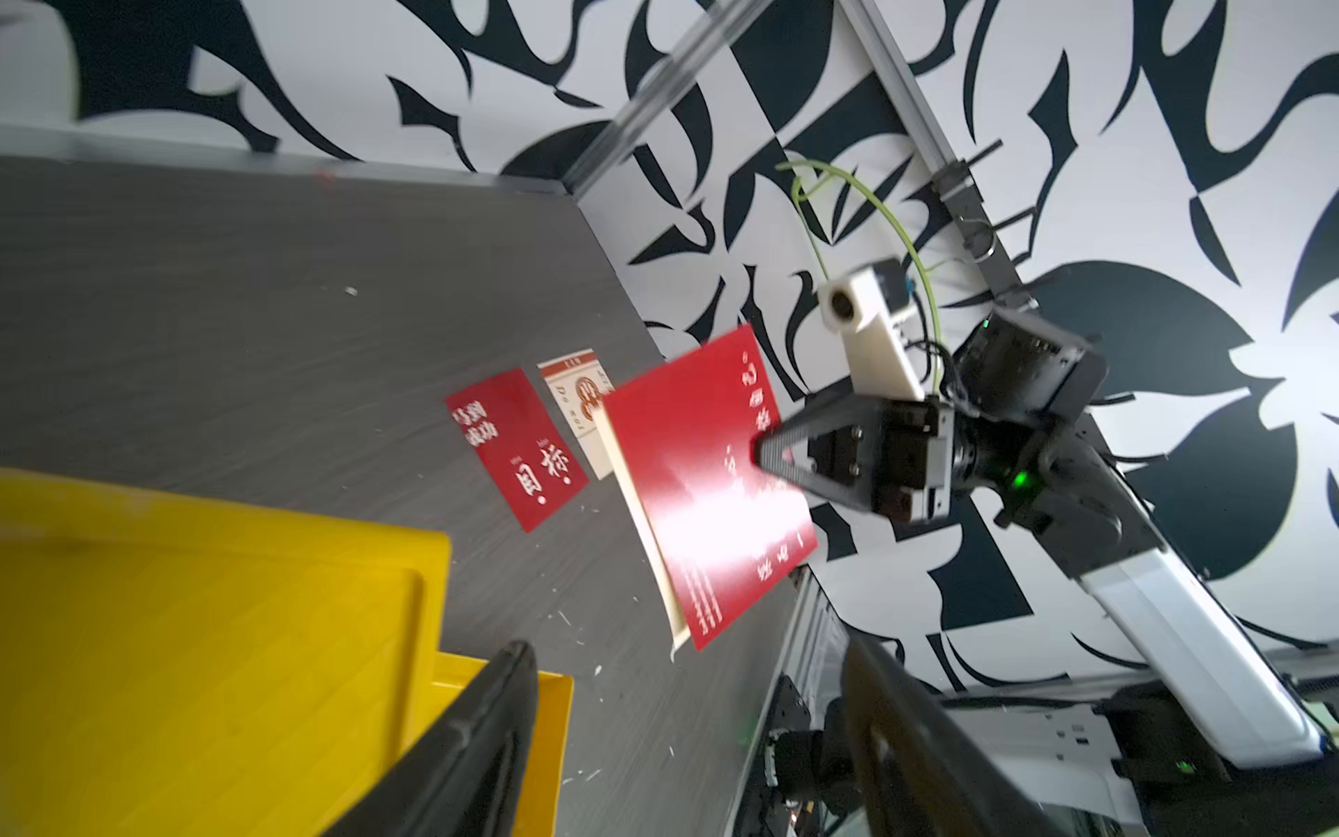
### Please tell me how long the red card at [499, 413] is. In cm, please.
A ruler laid along the red card at [499, 413] would read about 14.2 cm.

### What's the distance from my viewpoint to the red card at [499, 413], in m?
The estimated depth of the red card at [499, 413] from the camera is 0.475 m.

